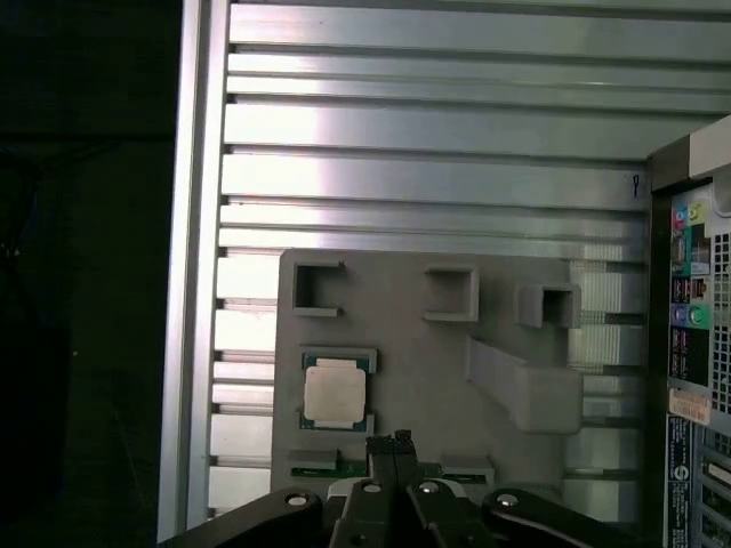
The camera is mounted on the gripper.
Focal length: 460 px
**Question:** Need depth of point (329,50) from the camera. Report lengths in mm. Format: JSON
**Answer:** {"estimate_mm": 352}

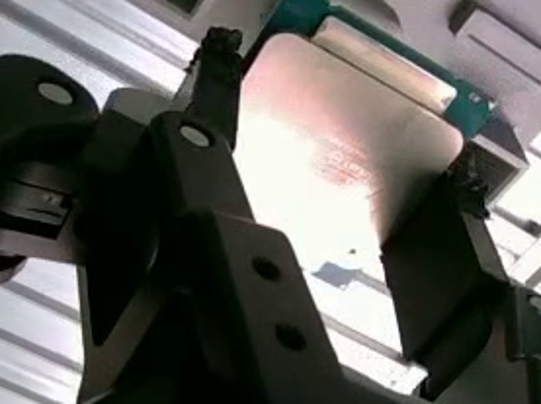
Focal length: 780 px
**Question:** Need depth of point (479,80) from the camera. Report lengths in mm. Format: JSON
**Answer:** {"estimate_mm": 382}

